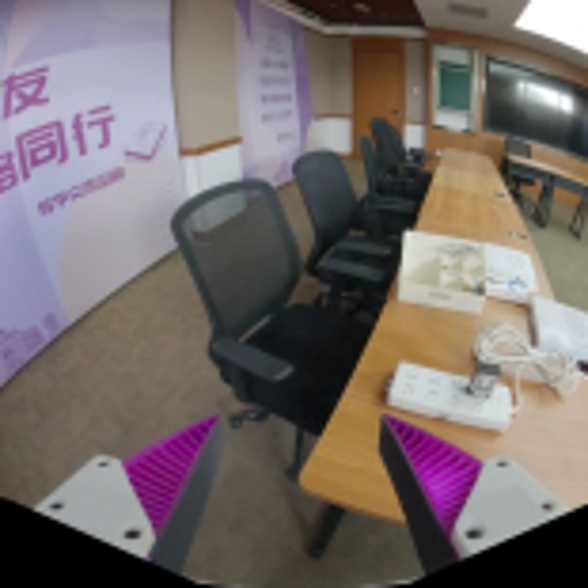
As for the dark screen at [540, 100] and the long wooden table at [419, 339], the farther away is the dark screen.
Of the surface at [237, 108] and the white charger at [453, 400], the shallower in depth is the white charger at [453, 400].
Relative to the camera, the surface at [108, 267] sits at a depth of 2.02 m.
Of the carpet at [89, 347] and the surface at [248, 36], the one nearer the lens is the carpet at [89, 347].
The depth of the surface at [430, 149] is 4.92 m.
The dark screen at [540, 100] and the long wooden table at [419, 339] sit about 5.71 m from each other.
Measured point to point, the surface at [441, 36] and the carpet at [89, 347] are 6.12 m apart.
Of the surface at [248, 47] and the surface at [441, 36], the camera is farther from the surface at [441, 36].
